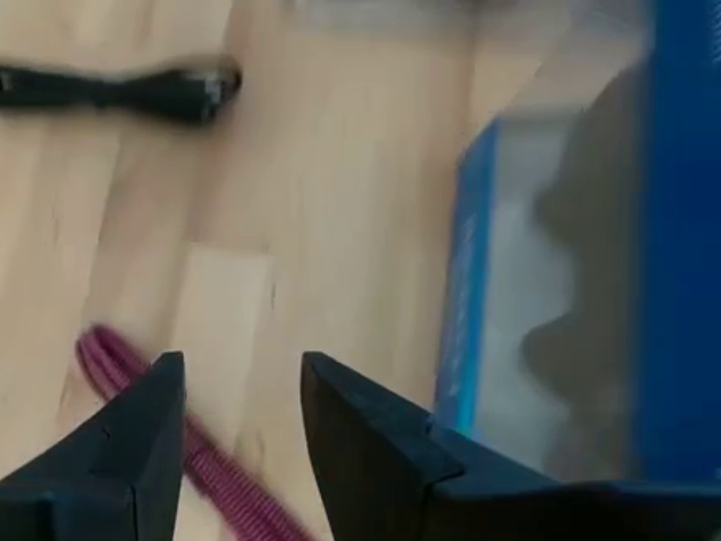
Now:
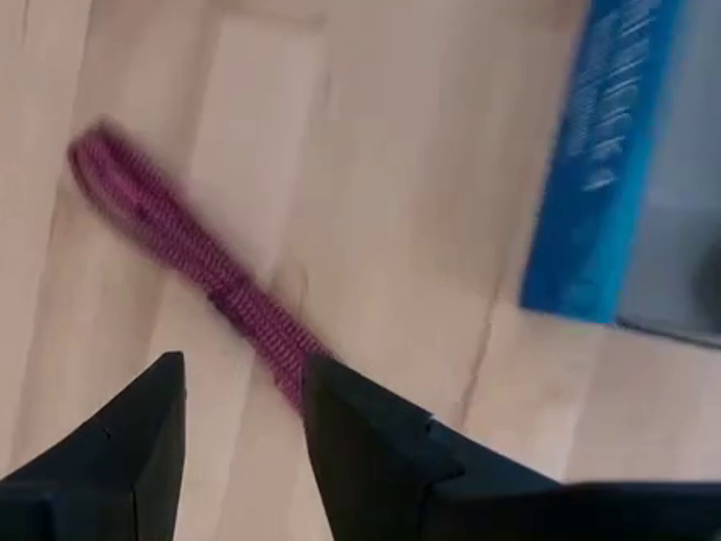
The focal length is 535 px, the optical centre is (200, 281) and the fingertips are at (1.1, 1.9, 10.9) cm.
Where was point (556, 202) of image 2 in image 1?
[439, 403]
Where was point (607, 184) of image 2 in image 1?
[458, 391]
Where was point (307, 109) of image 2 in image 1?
[258, 313]
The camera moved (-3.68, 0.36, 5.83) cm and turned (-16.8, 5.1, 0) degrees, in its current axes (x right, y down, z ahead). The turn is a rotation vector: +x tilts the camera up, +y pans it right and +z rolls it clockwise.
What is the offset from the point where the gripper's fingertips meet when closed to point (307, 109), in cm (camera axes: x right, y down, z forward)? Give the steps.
Same point in image 1: (258, 313)
Lens distortion: small
Without the rotation = (258, 313) rotated by (16.8, -5.1, 0) degrees = (211, 154)
Shift in x = 211 - 307 = -96 px
Pixels from centre = 211 - 200 = 11 px
Depth = (focal length * move right - pixels from centre * move ahead) / shift = (535 * (-3.68) - 11 * 5.83) / (-96) = (-1968.8 - 64.13) / (-96) = -2032.93 / (-96) = 21.2 cm
Right of the camera = (x - centre x) * depth / focal length = (307 - 200) * 21.2 / 535 = 4.2 cm
Down from the camera = (y - centre y) * depth / focal length = (109 - 281) * 21.2 / 535 = -6.8 cm
From the fingertips = (right, down, depth) - fingertips = (4.2, -6.8, 21.2) - (1.1, 1.9, 10.9) = (3.1, -8.7, 10.3) cm
Is that point where the fingertips would close? no
